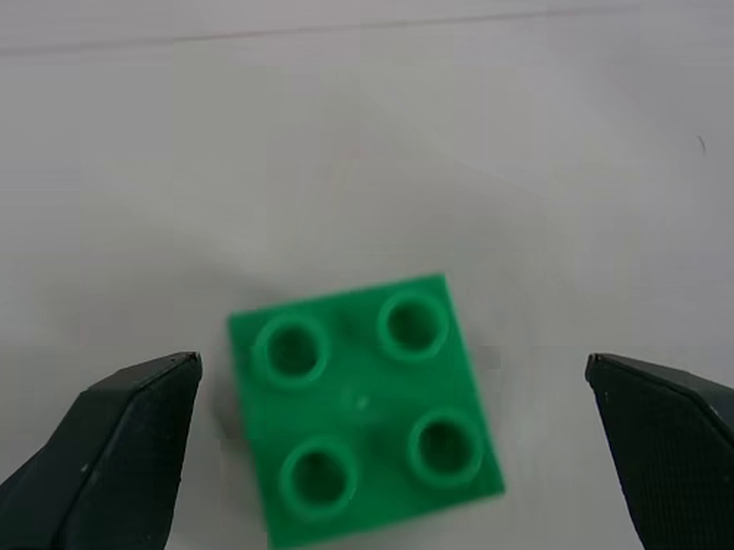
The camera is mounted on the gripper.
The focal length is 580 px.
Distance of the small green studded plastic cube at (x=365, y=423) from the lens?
Around 3.4in.

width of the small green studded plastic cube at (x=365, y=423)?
Around 1.4in.

